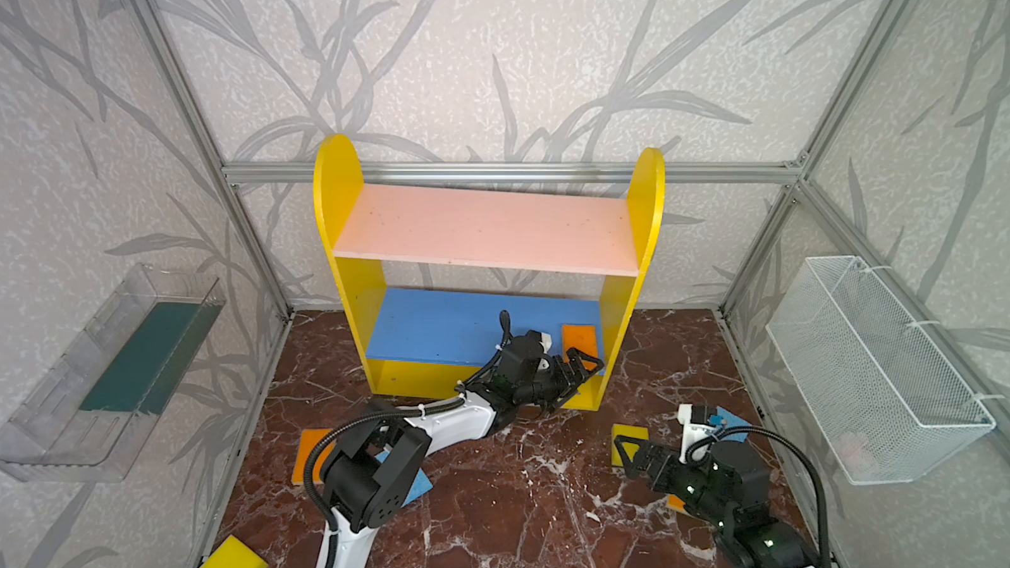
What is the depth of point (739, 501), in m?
0.584
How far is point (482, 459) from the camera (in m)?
0.964
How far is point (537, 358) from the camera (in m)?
0.750
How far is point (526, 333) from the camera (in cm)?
91.0
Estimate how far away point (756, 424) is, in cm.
102.1
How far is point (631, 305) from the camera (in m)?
0.784
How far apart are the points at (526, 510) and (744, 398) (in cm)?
57.5
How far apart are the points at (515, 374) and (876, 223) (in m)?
0.698
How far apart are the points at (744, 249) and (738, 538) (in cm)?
81.2
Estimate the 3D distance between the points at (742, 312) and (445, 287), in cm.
78.7
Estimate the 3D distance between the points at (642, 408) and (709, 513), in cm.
42.0
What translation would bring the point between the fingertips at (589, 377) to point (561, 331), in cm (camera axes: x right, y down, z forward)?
-4.0, -9.3, 8.7
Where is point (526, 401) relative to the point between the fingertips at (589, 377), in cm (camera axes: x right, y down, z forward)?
-13.0, 3.5, -10.1
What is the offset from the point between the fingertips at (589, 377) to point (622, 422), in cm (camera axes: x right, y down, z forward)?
9.9, 10.7, 11.7
